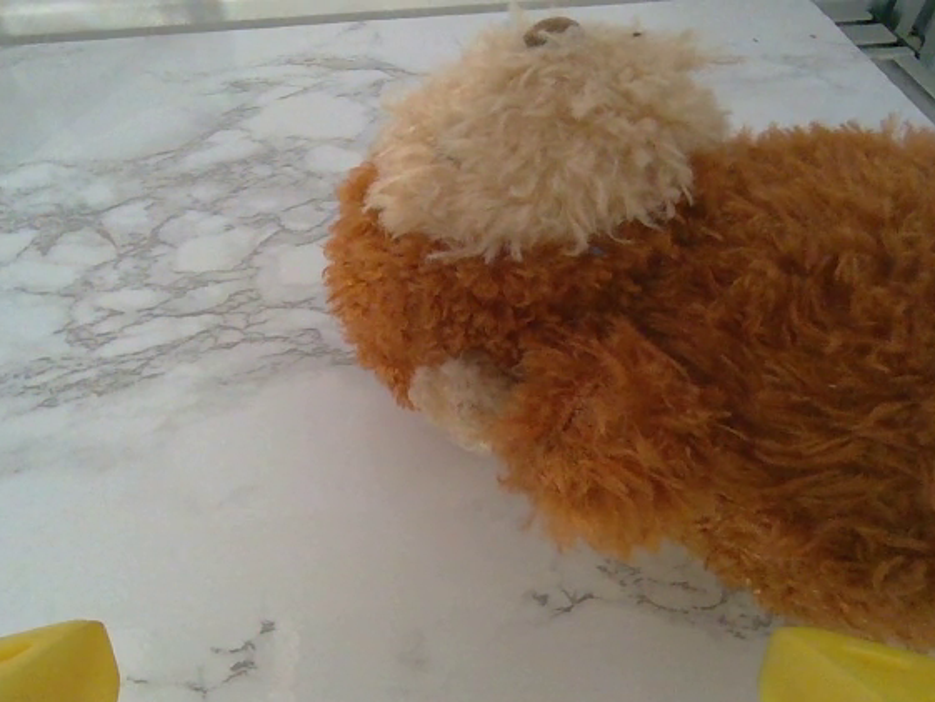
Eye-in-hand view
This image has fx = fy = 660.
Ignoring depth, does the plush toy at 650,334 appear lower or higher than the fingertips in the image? Higher
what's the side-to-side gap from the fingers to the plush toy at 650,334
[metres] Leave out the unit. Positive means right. 0.038
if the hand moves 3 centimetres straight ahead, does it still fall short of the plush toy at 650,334 Yes
